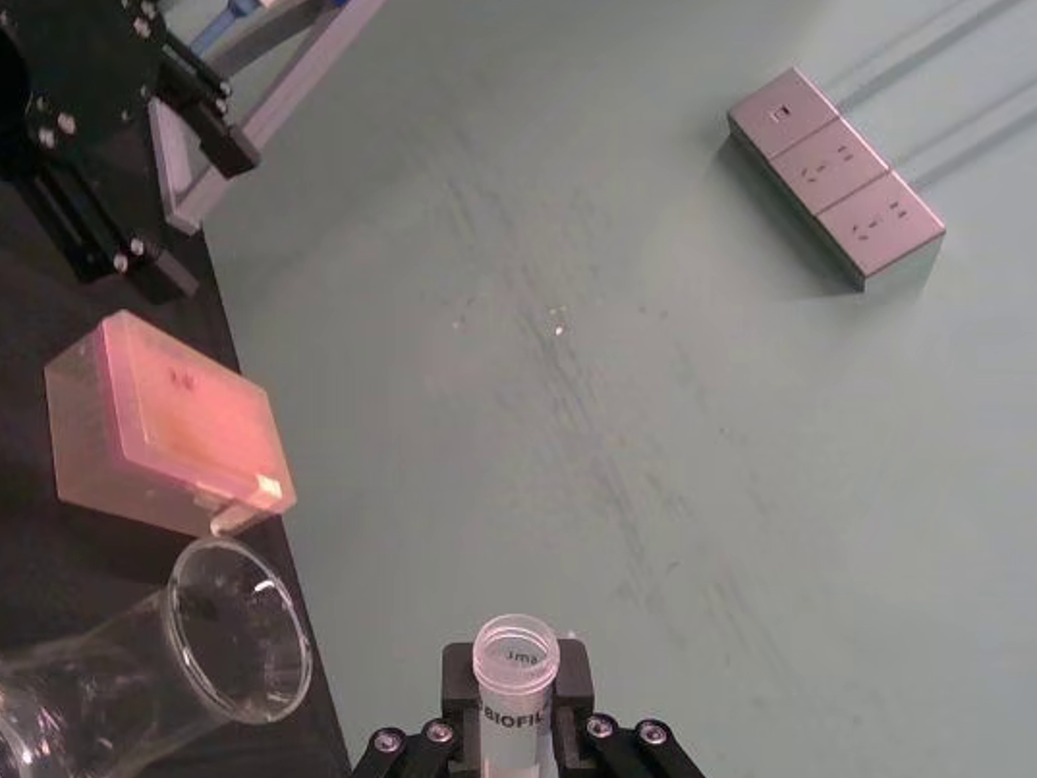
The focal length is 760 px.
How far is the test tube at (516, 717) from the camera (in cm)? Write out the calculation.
Real span ≈ 1.3 cm
Edges: (481, 717), (549, 717)
Apparent span = 549 - 481 = 68 px
Depth = focal length * real span / apparent span = 760 * 1.3 / 68 = 14.5 cm
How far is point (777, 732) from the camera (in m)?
0.67
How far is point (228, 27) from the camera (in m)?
0.53
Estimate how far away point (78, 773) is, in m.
0.17
